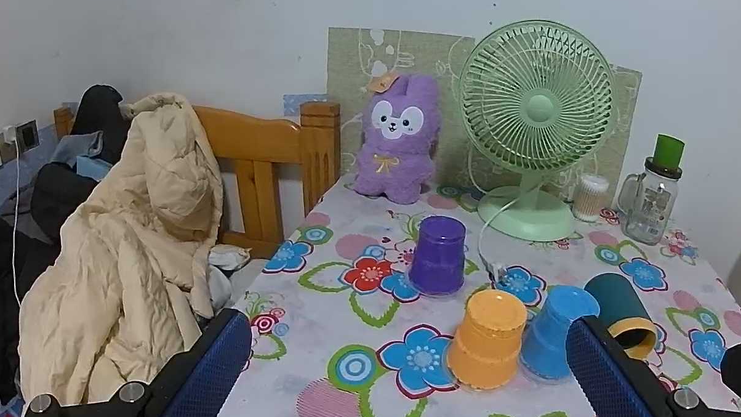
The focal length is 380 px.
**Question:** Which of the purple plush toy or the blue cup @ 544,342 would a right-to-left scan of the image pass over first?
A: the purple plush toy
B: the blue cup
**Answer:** B

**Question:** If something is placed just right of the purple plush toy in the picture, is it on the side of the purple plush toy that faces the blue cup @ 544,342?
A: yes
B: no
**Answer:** A

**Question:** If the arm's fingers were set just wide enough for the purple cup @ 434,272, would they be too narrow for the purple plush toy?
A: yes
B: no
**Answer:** A

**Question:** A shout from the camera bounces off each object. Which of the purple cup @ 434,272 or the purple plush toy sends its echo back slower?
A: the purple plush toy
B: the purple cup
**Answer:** A

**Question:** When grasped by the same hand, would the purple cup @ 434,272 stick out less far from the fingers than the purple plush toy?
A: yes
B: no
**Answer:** A

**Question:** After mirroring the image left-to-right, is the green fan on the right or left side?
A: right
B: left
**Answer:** B

